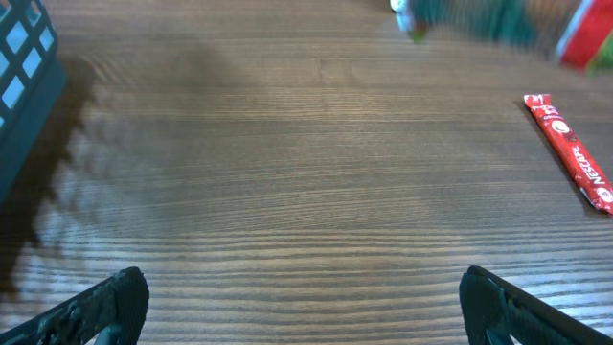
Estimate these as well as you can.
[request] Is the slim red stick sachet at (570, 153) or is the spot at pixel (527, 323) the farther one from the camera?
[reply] It would be the slim red stick sachet at (570, 153).
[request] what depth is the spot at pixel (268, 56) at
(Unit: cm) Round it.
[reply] Estimated at 37 cm.
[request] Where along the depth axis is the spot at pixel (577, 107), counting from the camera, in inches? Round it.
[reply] The depth is 15 in.
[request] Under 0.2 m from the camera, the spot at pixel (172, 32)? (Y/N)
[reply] N
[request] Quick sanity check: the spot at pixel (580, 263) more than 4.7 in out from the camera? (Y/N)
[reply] Y
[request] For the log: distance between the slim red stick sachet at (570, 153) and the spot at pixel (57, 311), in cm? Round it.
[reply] That's roughly 41 cm.
